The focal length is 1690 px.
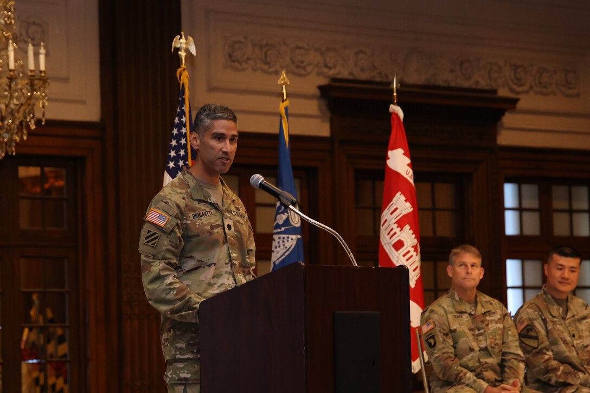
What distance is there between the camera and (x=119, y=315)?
38.2ft

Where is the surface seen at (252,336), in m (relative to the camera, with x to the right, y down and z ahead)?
(-0.11, 0.37, 4.45)

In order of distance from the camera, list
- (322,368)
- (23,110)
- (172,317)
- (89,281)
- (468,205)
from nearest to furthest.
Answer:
1. (322,368)
2. (172,317)
3. (23,110)
4. (89,281)
5. (468,205)

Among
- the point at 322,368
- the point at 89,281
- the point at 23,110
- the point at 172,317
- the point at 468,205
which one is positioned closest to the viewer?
the point at 322,368

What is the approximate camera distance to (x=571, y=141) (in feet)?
50.0

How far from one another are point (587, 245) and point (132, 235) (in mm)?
5186

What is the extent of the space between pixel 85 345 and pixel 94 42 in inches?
84.2

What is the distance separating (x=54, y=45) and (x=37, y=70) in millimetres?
266

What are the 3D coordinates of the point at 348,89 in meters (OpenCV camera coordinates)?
(0.43, -0.85, 13.34)

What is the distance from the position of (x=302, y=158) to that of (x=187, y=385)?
7996mm

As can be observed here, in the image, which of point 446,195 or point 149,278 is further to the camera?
point 446,195

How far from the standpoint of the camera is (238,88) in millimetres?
12858

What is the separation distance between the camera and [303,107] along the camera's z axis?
13.3 meters

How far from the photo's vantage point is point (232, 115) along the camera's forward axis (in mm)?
5587

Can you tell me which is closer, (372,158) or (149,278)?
(149,278)

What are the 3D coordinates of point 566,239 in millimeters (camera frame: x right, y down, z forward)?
(2443, 386, 15193)

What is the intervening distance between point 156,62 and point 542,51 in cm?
435

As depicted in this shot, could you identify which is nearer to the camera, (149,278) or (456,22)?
(149,278)

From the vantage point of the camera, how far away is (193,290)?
17.6 ft

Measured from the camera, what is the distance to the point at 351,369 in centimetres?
407

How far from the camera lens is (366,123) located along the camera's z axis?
13.7m

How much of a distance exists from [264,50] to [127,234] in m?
2.18

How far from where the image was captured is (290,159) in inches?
473
